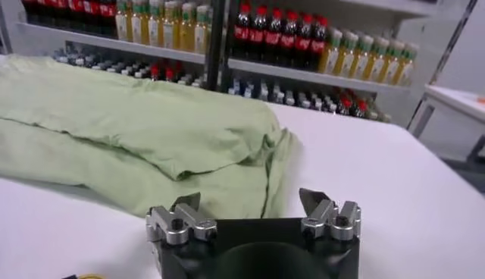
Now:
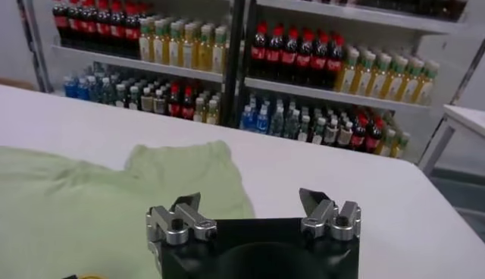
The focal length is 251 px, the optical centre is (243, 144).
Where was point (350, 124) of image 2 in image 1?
[334, 107]
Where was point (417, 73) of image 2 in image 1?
[397, 55]
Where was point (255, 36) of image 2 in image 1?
[238, 15]
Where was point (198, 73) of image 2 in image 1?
[180, 54]
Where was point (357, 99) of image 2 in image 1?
[340, 81]
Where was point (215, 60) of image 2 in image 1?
[197, 40]
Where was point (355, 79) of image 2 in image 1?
[339, 60]
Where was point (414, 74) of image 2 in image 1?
[395, 56]
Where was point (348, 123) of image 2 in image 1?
[332, 105]
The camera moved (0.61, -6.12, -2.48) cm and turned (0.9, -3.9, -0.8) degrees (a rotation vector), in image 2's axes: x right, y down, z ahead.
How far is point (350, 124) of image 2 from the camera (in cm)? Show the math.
Same point in image 1: (334, 107)
Lens distortion: small
Corrected for the turn = (334, 107) rotated by (-0.9, 3.9, 0.8) degrees = (354, 111)
Shift in y = 111 - 124 = -13 px
Pixels from centre = 111 - 144 = -33 px
Depth = (focal length * move down - pixels from centre * move ahead) / shift = (251 * (-6.12) - (-33) * (-2.48)) / (-13) = (-1536.12 - 81.84) / (-13) = -1617.96 / (-13) = 124.5 cm
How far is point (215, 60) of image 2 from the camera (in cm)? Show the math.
Same point in image 1: (197, 40)
Lens distortion: small
Corrected for the turn = (197, 40) rotated by (-0.9, 3.9, 0.8) degrees = (216, 45)
Shift in y = 45 - 60 = -15 px
Pixels from centre = 45 - 144 = -99 px
Depth = (focal length * move down - pixels from centre * move ahead) / shift = (251 * (-6.12) - (-99) * (-2.48)) / (-15) = (-1536.12 - 245.52) / (-15) = -1781.64 / (-15) = 118.8 cm
